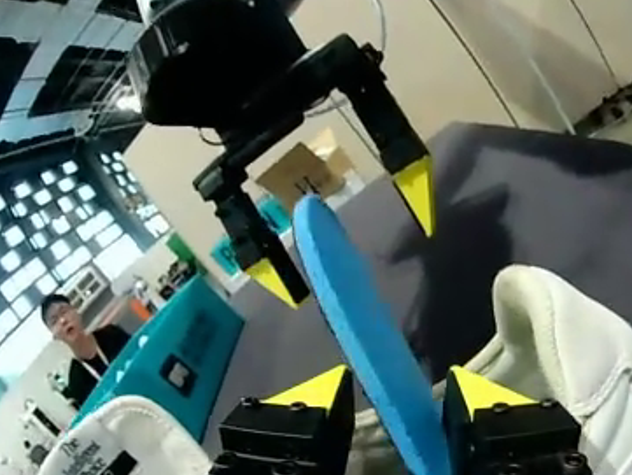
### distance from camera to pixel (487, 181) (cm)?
45.9 cm, roughly.

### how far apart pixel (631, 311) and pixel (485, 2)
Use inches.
Just about 82.1 in.

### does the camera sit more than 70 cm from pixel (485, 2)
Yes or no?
Yes.

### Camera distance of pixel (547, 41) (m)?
Maybe 1.644 m.

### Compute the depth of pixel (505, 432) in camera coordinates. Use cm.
About 6.8 cm from the camera.

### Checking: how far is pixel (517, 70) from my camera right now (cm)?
The depth is 173.1 cm.

